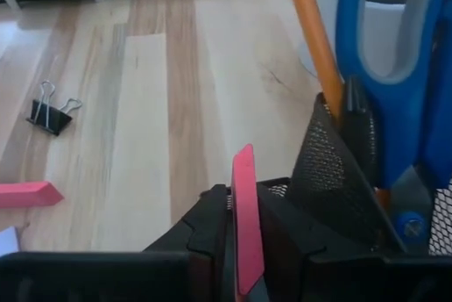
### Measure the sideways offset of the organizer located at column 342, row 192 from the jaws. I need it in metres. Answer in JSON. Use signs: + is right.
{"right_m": 0.037}

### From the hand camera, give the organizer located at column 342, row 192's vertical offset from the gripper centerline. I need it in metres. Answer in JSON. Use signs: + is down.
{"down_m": -0.003}

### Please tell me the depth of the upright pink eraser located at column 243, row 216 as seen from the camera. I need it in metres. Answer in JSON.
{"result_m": 0.092}

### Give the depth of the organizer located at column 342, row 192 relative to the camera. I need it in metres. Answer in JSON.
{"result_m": 0.104}

